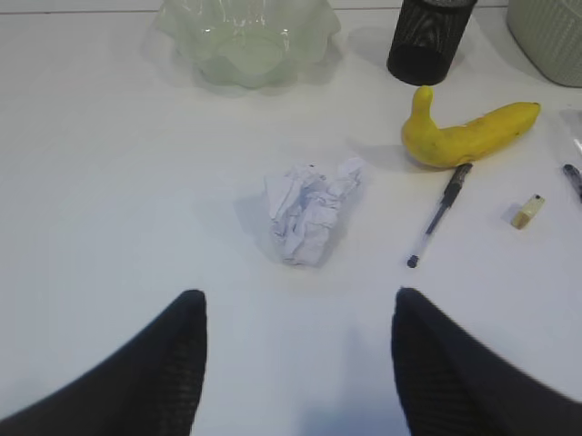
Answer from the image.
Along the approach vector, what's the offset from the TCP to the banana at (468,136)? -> About 35.8 cm.
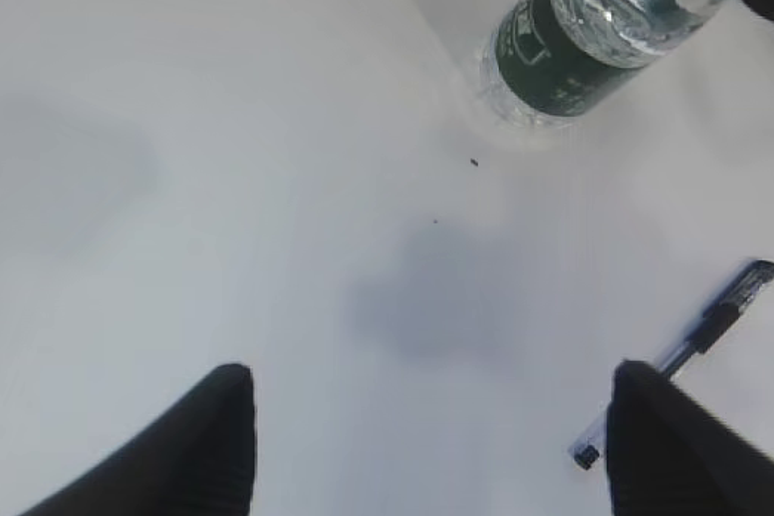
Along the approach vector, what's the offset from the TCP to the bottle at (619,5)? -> About 16.7 cm.
